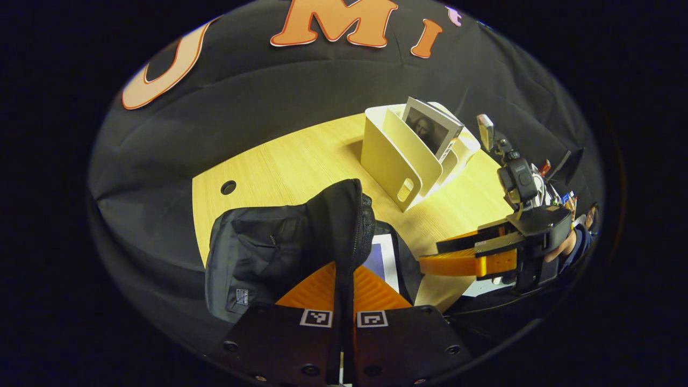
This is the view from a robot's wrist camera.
Prompt: depth check: the spot at pixel (398, 172) beyond the spot at pixel (409, 216)?
[a] Yes
[b] No
Response: [b] No

Prompt: the depth at the spot at pixel (218, 196)?
[a] 26 centimetres
[b] 45 centimetres
[c] 16 centimetres
Response: [b] 45 centimetres

Prompt: What's the depth to the spot at pixel (273, 79)?
[a] 71 centimetres
[b] 35 centimetres
[c] 17 centimetres
Response: [b] 35 centimetres

Prompt: Quick sanity check: the spot at pixel (213, 233) more than 60 centimetres out from the camera?
[a] No
[b] Yes
Response: [a] No

Prompt: distance from camera to the spot at pixel (463, 143)?
[a] 25 centimetres
[b] 39 centimetres
[c] 60 centimetres
[d] 94 centimetres
Response: [b] 39 centimetres

Prompt: Camera-to-spot at pixel (384, 113) range?
[a] 9 centimetres
[b] 82 centimetres
[c] 19 centimetres
[d] 39 centimetres
Response: [d] 39 centimetres

Prompt: The spot at pixel (218, 196) and the spot at pixel (273, 79): distance?
[a] 349 centimetres
[b] 88 centimetres
[c] 44 centimetres
[d] 175 centimetres
Response: [c] 44 centimetres

Prompt: Estimate the true distance between the spot at pixel (463, 143) and the spot at pixel (384, 113).
[a] 25 centimetres
[b] 8 centimetres
[c] 14 centimetres
[d] 45 centimetres
Response: [a] 25 centimetres

